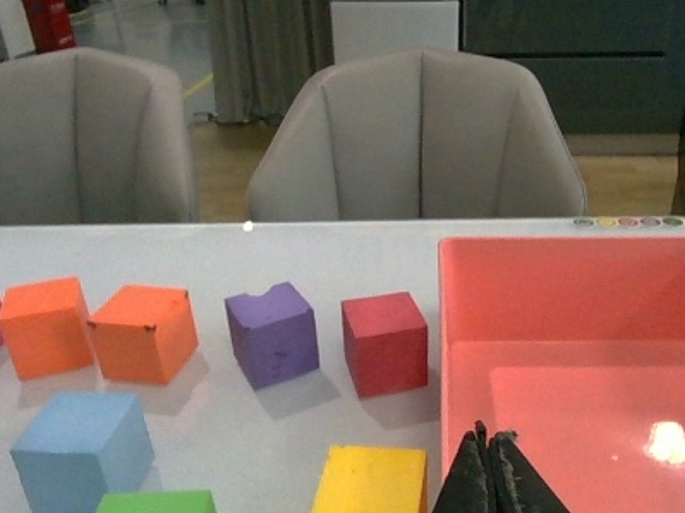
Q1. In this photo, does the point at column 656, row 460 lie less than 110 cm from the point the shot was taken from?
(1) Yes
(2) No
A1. 1

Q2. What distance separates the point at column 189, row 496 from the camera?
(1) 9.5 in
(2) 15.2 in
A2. 2

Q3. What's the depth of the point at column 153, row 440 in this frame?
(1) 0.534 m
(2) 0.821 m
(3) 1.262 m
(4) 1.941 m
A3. 1

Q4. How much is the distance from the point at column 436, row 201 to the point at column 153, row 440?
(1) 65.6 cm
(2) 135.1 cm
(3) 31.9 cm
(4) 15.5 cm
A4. 1

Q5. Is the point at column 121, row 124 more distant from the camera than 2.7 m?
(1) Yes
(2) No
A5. 2

